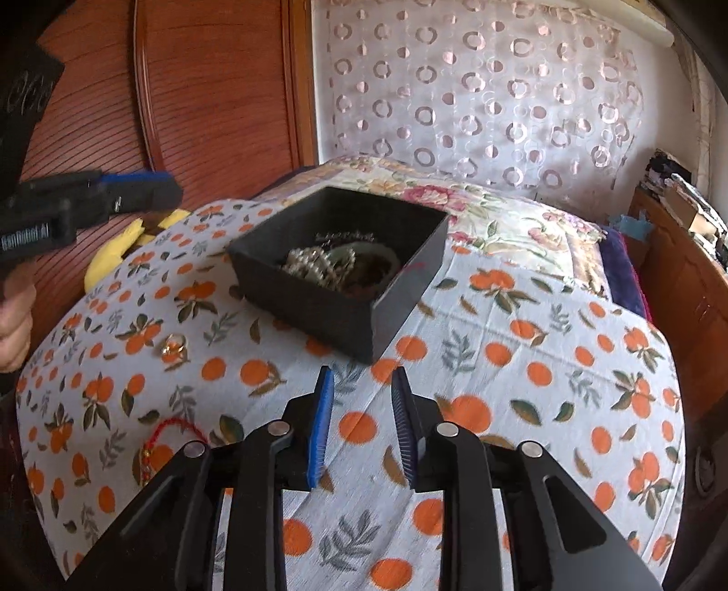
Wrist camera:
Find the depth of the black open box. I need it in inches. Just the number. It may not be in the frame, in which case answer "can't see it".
6.4

